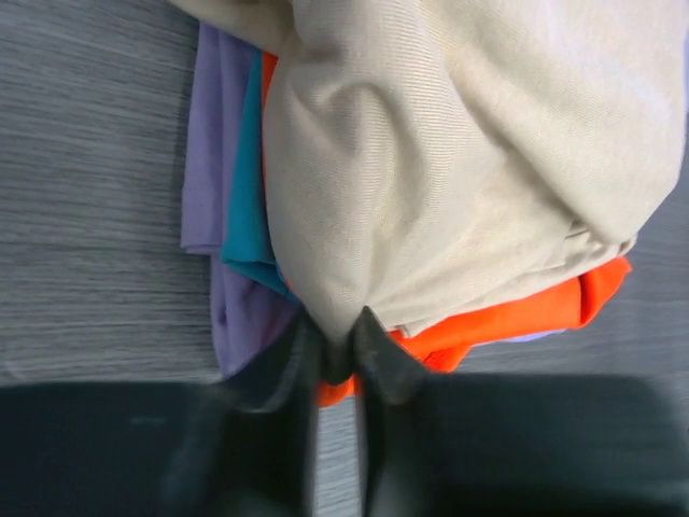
Prompt: Which way, and how far, should the hand shift sideways to be centered on the tan cloth located at 469,151, in centimeters?
Response: right 3.9 centimeters

Prompt: Compute the distance along the gripper's forward axis from the finger tips to the tan cloth located at 469,151. I need it in centimeters.
Response: roughly 2.0 centimeters

